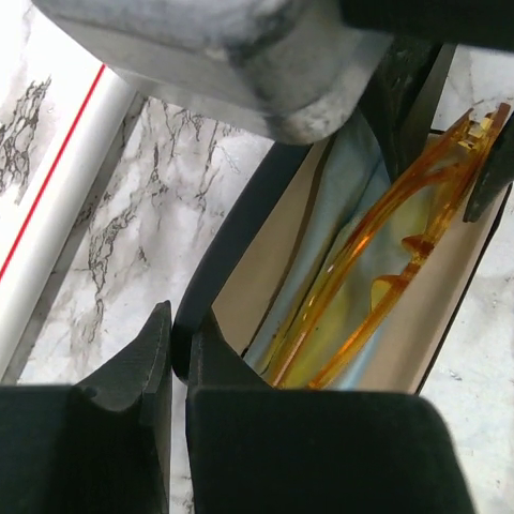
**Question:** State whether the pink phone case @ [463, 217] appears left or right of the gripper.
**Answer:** I can't see the pink phone case here.

**Question:** Point to the open black case, then give the depth in cm.
**Answer:** [229, 241], 11.9 centimeters

